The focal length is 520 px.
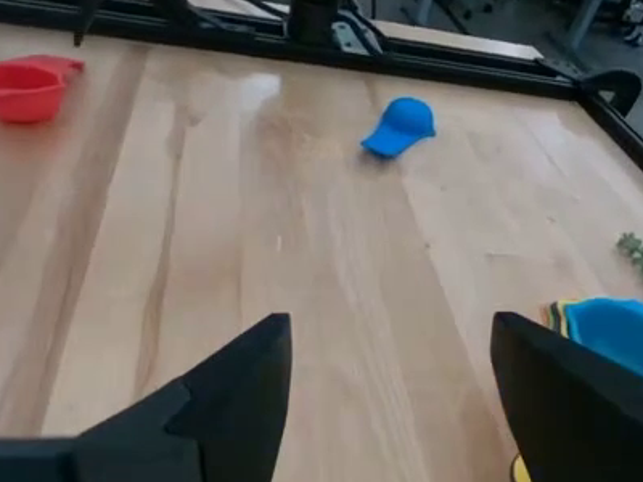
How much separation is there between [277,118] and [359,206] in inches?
5.31

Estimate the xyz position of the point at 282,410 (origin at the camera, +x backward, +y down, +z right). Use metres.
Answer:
(-0.093, 0.030, -0.007)

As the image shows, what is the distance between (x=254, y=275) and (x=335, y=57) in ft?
1.13

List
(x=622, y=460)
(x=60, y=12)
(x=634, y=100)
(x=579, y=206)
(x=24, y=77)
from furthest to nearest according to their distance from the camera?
(x=634, y=100) > (x=60, y=12) > (x=579, y=206) > (x=24, y=77) > (x=622, y=460)

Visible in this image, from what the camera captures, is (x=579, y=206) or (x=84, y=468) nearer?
(x=84, y=468)

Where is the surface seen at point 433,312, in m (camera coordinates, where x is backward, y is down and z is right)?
(-0.338, 0.047, 0.073)

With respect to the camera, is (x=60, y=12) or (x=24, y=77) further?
(x=60, y=12)

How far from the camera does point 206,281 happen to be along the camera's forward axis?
1.062 feet

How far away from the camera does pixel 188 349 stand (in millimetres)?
285

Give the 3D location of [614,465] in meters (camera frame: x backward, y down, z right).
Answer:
(-0.064, 0.029, 0.037)

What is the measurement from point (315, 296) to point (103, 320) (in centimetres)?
12.4

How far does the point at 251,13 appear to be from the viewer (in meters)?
0.63

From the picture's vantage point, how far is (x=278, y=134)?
46.6 cm

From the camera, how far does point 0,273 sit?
0.984 feet

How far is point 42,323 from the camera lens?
0.922ft

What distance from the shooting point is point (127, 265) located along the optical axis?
321mm

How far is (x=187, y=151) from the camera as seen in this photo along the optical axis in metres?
0.42

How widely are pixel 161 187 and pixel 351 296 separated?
0.532ft

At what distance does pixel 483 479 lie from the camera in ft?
0.85

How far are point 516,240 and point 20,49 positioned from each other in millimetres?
483

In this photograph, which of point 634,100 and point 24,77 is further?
point 634,100

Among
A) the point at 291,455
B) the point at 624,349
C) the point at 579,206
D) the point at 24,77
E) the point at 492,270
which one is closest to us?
the point at 291,455

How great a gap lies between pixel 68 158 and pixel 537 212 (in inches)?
15.07
